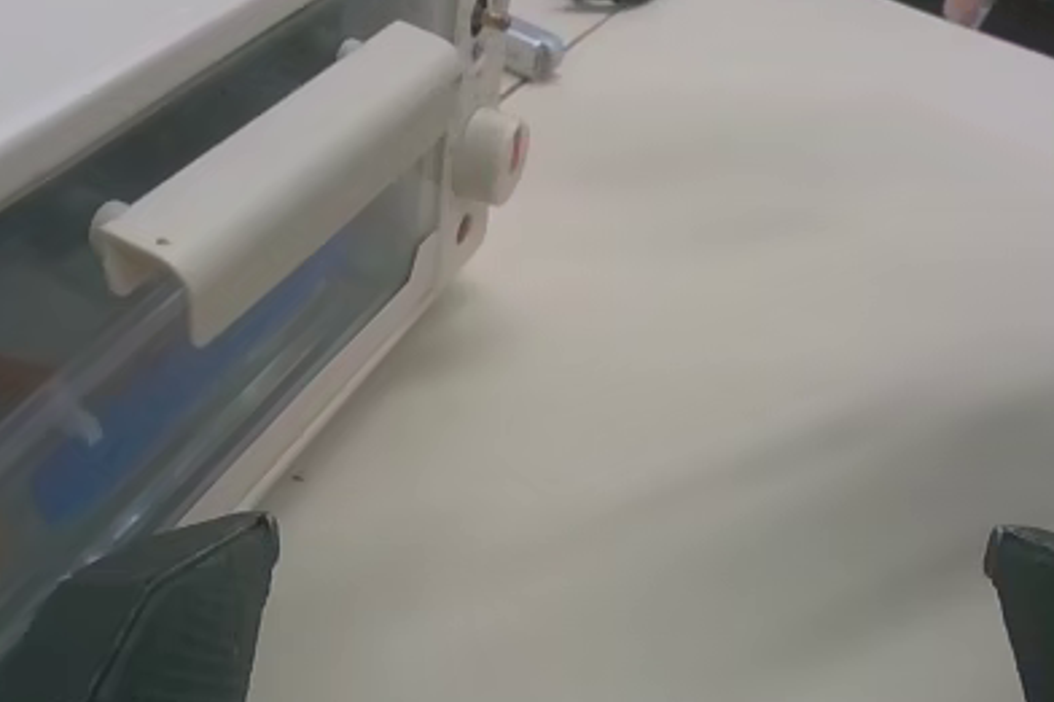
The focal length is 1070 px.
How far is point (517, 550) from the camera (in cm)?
37.0
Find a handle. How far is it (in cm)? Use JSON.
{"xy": [280, 173], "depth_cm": 23.0}
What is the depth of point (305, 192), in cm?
23.4
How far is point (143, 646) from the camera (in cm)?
7.1
